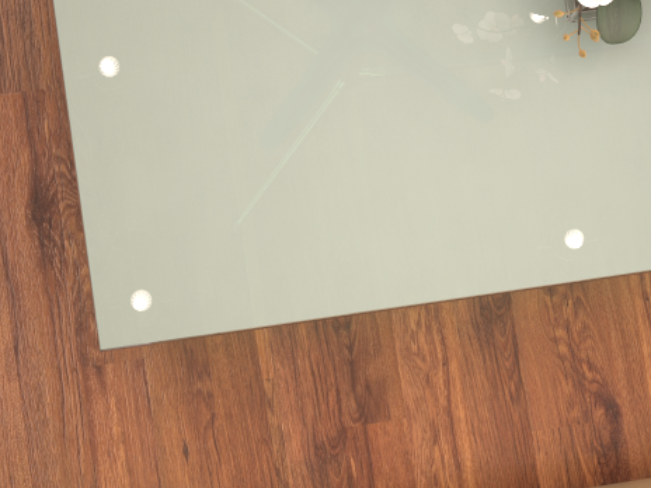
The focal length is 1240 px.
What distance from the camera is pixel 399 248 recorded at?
195cm

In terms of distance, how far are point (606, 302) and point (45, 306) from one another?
1.13m

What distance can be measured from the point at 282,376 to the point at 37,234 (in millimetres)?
563

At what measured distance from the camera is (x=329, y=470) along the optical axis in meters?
2.48

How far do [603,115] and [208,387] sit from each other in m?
0.98

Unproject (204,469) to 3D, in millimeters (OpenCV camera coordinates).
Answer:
(-241, 448, 2468)

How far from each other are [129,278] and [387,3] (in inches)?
23.5

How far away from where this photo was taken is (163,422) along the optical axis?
247 cm

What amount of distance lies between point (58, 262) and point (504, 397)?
94 cm

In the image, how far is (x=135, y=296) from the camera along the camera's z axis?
1933 mm

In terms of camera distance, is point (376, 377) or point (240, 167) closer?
point (240, 167)

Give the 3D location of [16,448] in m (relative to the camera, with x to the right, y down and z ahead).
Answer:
(-0.61, 0.40, 2.46)

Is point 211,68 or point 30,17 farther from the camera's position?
point 30,17

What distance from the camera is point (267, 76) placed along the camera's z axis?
6.46 ft

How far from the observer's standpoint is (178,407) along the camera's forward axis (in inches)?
97.5

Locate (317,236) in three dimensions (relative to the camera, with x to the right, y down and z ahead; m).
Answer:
(-0.01, -0.01, 1.95)

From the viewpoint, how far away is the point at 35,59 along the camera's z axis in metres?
2.52

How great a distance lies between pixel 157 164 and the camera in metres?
1.95

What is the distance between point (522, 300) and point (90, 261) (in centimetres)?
97

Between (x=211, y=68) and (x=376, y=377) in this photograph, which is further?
(x=376, y=377)

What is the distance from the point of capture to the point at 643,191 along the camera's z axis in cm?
198
